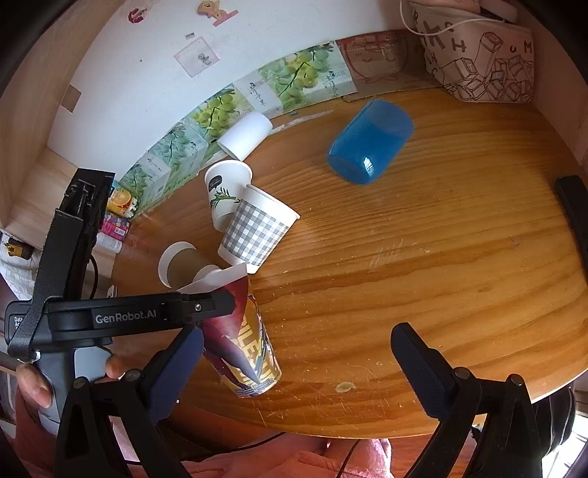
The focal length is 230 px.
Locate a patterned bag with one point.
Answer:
[481, 62]

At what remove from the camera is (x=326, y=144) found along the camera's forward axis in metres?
0.304

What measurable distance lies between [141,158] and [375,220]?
2.079 ft

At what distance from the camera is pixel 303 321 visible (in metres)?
0.230

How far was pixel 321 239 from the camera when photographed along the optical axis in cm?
25.4

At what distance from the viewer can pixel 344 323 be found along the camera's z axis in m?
0.211

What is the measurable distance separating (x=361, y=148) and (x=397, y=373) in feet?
0.732

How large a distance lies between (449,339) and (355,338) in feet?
0.299

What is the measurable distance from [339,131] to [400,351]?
31.8 cm

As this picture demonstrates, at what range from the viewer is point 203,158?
18.23 inches

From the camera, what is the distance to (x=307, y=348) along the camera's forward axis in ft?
0.717

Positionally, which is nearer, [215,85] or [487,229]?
[487,229]

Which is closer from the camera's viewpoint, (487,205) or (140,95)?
(487,205)

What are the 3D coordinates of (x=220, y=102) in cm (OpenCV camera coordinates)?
(-16.4, -33.6, 37.9)

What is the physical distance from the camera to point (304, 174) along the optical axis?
300 mm

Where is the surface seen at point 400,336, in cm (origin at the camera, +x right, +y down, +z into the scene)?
(4.9, 3.7, 9.6)

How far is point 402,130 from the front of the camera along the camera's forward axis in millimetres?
207

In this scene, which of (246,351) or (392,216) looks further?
(392,216)
